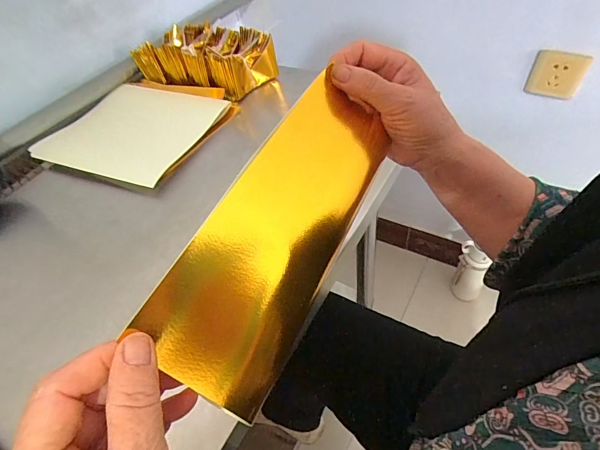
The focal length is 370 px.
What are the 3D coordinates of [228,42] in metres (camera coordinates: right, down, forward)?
(-0.126, -0.323, 0.648)

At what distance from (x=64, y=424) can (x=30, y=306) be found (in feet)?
1.093

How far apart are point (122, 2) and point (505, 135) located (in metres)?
0.835

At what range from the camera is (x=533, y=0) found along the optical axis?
57.8 centimetres

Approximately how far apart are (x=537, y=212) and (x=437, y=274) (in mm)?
937

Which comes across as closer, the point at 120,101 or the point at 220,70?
the point at 220,70

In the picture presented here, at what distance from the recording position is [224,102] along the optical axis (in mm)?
617

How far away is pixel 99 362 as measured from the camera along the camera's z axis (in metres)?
0.166

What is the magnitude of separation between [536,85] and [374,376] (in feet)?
2.097

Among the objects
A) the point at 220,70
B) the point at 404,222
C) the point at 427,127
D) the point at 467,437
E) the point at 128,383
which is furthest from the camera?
the point at 404,222

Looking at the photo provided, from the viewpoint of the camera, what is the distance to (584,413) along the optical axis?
6.97 inches

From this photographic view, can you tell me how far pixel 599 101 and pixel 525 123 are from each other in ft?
0.408

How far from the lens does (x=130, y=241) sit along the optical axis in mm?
453

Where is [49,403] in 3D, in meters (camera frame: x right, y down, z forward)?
(-0.102, 0.073, 0.150)

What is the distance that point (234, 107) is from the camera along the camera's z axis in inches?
24.43

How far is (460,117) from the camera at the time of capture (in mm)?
815

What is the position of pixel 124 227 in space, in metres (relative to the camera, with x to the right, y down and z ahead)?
(-0.226, 0.003, 0.473)

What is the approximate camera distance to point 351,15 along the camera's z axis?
2.658 ft

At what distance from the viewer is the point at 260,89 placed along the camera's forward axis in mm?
650

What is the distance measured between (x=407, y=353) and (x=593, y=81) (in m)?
0.610

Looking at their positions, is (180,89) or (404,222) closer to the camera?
(180,89)

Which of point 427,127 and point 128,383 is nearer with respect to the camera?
point 128,383

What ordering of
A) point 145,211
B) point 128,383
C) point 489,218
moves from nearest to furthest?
point 128,383
point 489,218
point 145,211
